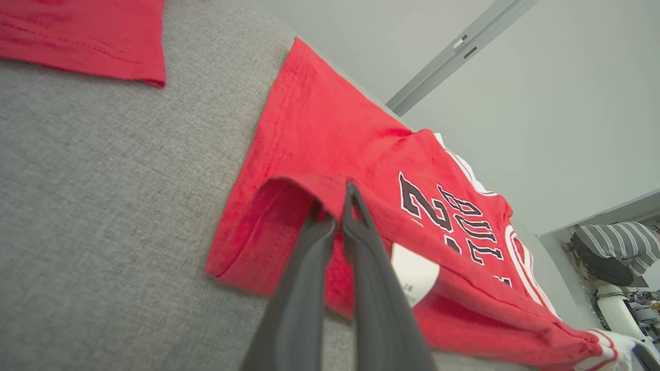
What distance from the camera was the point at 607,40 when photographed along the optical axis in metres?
0.498

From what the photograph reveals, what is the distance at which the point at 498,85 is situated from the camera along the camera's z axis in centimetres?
61.4

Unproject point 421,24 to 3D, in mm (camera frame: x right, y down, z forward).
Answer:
(208, -348, 567)

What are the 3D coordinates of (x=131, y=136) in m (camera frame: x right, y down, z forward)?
(-0.096, -0.020, 0.120)

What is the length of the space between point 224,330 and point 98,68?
13.7 centimetres

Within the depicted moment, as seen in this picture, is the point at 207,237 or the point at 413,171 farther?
the point at 413,171

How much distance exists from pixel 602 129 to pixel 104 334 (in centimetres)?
99.7

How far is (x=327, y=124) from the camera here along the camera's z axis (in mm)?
224

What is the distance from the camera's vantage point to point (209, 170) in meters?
0.136

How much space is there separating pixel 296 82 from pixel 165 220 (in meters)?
0.164

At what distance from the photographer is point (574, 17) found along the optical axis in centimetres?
48.3

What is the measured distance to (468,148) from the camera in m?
0.753

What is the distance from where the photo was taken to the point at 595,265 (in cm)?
200.3

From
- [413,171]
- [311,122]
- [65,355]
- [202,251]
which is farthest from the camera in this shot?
[413,171]

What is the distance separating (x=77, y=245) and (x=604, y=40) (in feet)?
2.791

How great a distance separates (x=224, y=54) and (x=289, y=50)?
0.093m

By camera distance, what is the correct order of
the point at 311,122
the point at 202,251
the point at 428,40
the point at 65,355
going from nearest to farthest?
the point at 65,355 < the point at 202,251 < the point at 311,122 < the point at 428,40

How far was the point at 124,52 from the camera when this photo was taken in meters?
0.130

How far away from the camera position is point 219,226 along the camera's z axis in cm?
12.3

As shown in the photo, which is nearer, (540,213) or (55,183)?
(55,183)

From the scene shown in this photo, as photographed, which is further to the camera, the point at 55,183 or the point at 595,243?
the point at 595,243

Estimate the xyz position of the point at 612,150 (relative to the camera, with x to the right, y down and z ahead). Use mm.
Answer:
(808, -80, 684)
